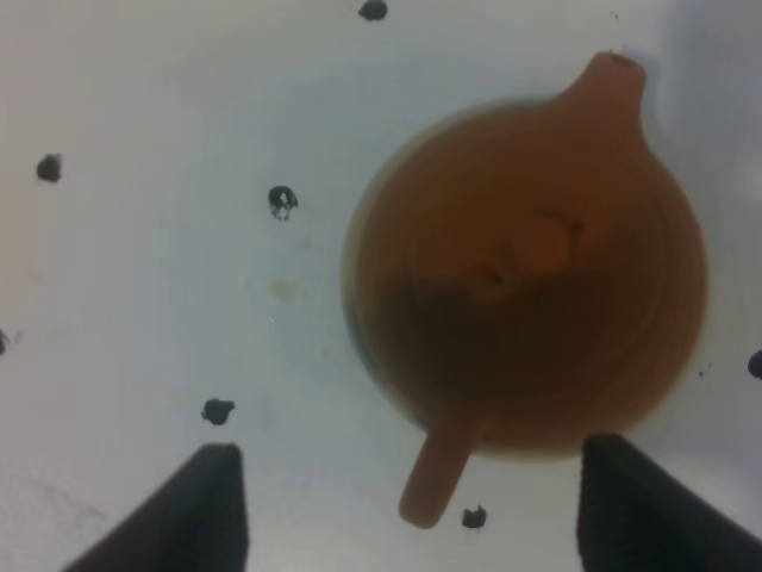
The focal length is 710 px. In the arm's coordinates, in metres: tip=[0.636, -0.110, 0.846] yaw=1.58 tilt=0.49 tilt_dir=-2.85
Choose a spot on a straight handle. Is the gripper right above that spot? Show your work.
Straight handle: pixel (436, 478)
Spot straight below the gripper: (429, 436)
Error right in the picture ≈ 0.002 m
Error up in the picture ≈ -0.009 m
Picture right, in the arm's axes = (cos(yaw), sin(yaw)) = (cos(1.58), sin(1.58)) = (-0.009, 1.000)
Picture up, in the arm's axes = (-sin(yaw), cos(yaw)) = (-1.000, -0.009)
Move = error right · picture right + error up · picture up = 0.002 · (-0.009, 1.000) + (-0.009) · (-1.000, -0.009) = (0.009, 0.002) m
Target = tip + move = (0.636, -0.110) + (0.009, 0.002) = (0.645, -0.108) m
Length of the move = √(0.009² + 0.002²) = 0.009 m
Lined up (within 0.02 m)? 0.009 < 0.02, so yes
